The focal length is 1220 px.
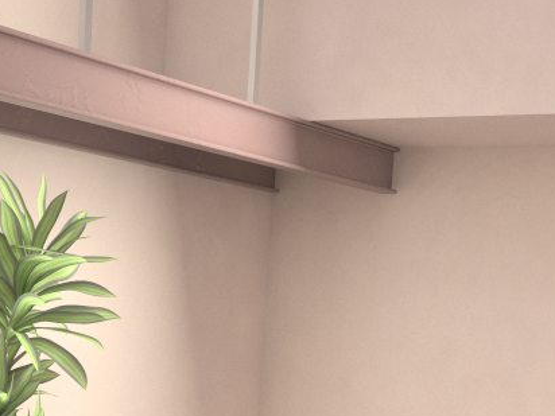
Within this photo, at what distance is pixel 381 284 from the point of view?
5.79m

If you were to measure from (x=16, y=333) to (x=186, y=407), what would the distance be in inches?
68.7

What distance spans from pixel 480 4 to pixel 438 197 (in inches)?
42.2

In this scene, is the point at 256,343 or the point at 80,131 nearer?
the point at 80,131

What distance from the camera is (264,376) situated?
616 cm

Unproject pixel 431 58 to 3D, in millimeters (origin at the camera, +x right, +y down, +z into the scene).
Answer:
(603, -565, 4947)

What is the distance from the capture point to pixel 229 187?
19.7 ft

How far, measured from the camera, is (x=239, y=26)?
5577 mm

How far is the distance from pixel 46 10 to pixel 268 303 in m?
1.73

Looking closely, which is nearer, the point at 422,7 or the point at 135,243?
the point at 422,7

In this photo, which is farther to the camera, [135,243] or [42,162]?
[135,243]

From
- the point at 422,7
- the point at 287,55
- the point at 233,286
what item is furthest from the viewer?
the point at 233,286

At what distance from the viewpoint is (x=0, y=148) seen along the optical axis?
4982 millimetres

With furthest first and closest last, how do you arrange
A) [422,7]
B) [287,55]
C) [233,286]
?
[233,286] > [287,55] > [422,7]

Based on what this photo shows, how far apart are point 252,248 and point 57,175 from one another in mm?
1245

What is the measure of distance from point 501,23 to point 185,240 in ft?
5.93

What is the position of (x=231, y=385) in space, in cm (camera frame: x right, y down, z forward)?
(-23, 86, 600)

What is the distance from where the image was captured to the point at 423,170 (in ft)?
18.8

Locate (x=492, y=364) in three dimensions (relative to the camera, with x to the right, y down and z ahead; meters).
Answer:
(0.95, 0.67, 5.37)

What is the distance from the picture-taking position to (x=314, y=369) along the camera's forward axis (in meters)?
5.97

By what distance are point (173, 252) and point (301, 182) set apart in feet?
2.64

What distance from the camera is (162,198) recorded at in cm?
566

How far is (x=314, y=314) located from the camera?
601cm
